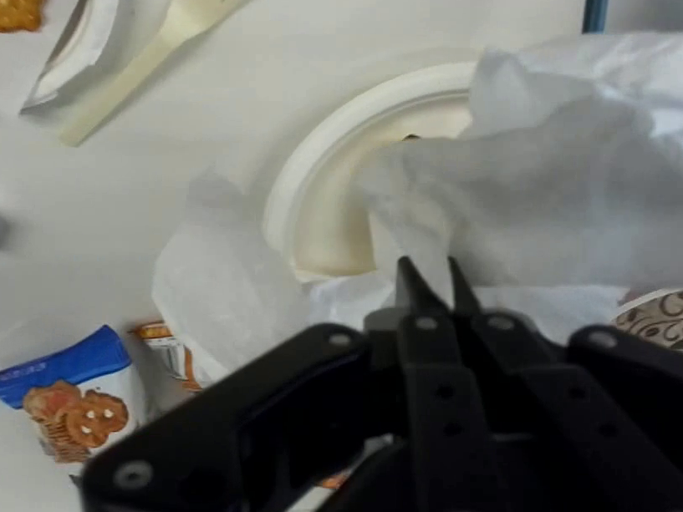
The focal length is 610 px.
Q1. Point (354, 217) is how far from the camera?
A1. 380 millimetres.

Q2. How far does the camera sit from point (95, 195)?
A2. 360 millimetres.

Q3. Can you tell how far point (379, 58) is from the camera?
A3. 325 millimetres.

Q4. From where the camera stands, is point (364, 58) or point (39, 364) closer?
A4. Point (364, 58).

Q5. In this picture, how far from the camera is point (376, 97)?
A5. 321 millimetres.

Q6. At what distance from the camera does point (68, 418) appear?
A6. 404 millimetres.

